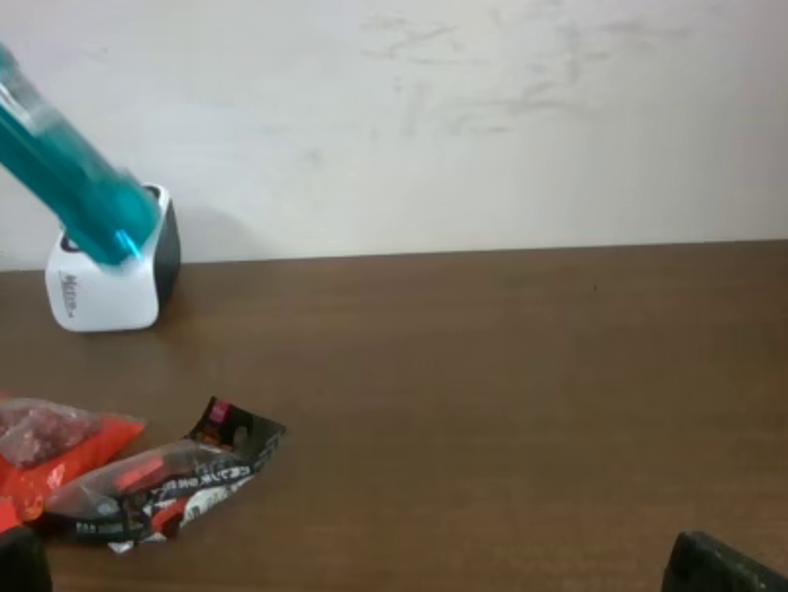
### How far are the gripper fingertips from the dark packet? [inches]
9.7 in

